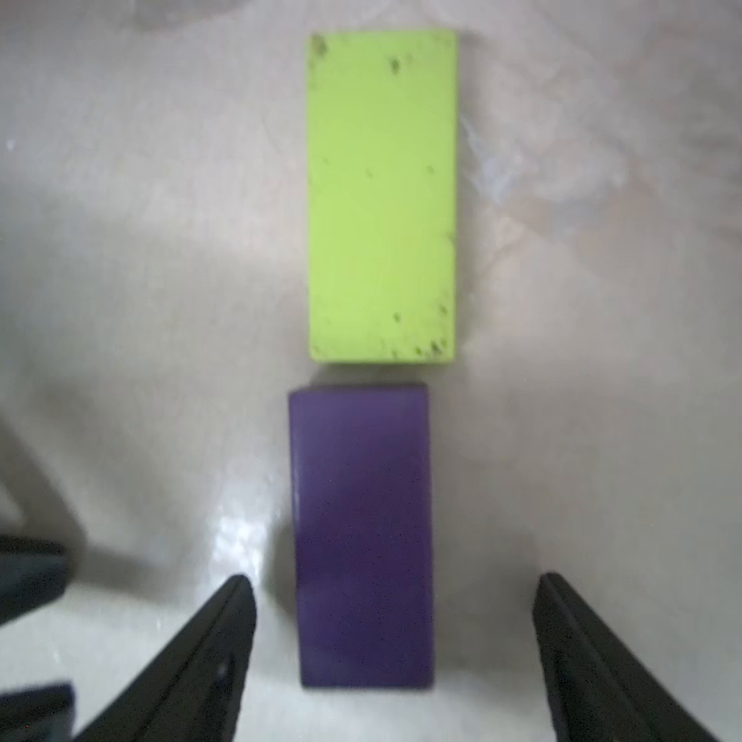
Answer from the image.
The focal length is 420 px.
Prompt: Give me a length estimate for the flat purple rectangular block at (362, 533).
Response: 61 mm.

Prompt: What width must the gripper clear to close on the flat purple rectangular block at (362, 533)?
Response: 29 mm.

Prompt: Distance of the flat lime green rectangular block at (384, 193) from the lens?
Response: 83 mm.

